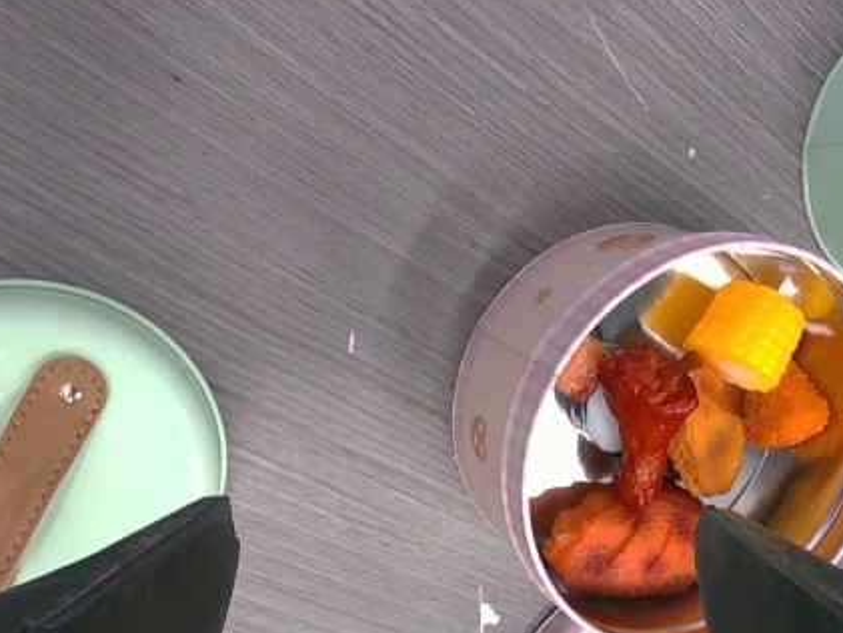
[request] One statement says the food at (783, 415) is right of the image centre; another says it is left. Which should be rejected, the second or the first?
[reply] The second.
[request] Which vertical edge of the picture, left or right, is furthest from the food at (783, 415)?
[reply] Left.
